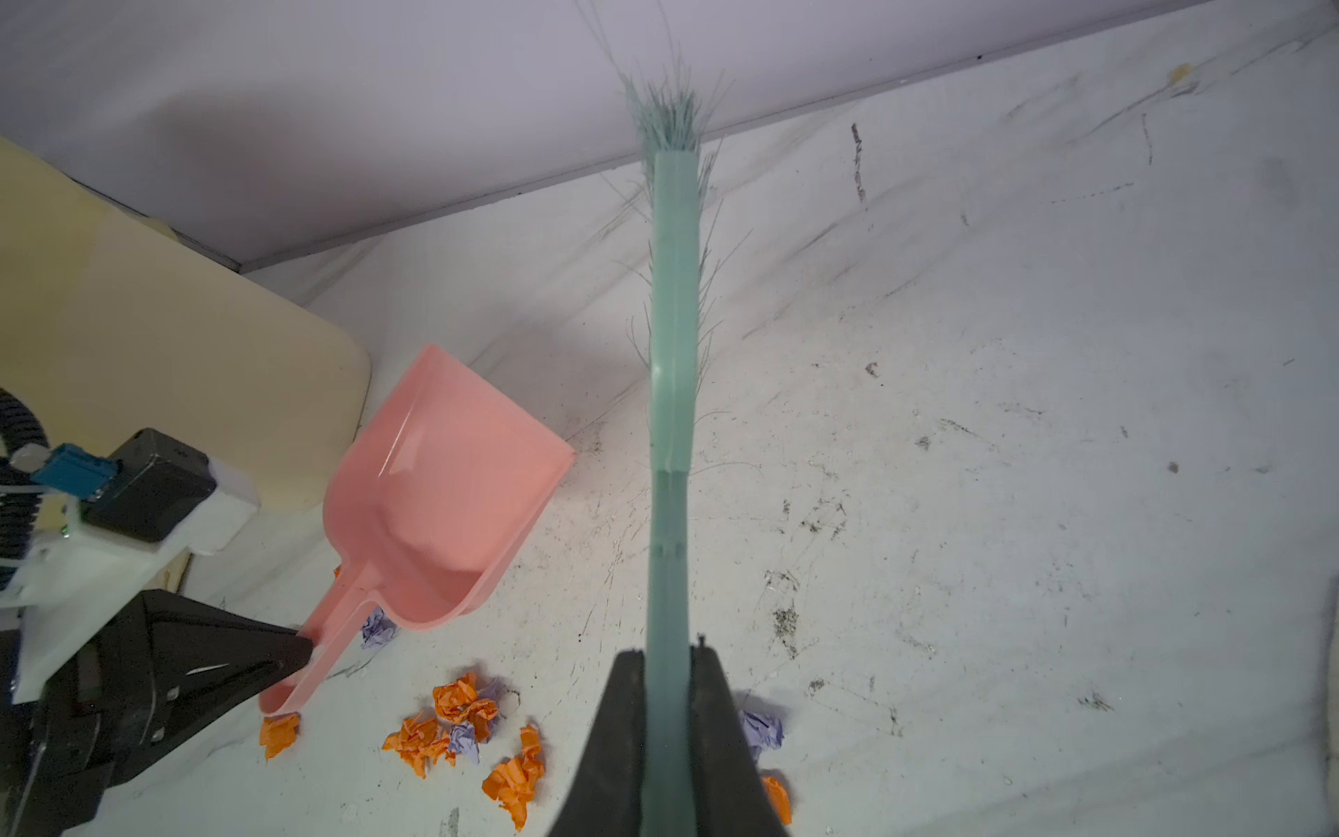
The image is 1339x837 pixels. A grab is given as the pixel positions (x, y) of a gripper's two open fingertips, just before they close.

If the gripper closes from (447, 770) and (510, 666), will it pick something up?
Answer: Yes

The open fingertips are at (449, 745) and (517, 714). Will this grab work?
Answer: Yes

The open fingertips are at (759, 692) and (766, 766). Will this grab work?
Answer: Yes

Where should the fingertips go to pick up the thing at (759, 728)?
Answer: [[741, 692], [793, 763]]

